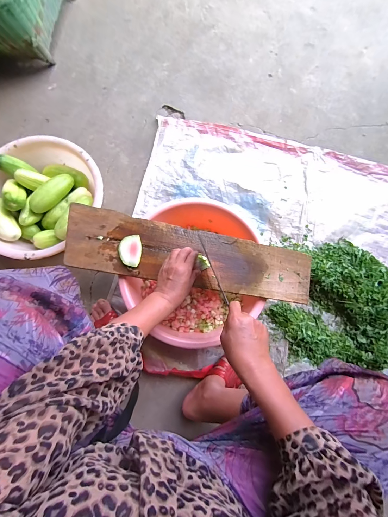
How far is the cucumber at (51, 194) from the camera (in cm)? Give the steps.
Edges: (31, 210), (71, 176)
Physical span ~ 16.0 cm
Span in pixels = sqrt((71 - 31)**2 + (210 - 176)**2) = 52 px
Focal length ~ 230 px
Depth = focal length * physical span / span in pixels = 230 * 16.0 / 52 = 70.8 cm
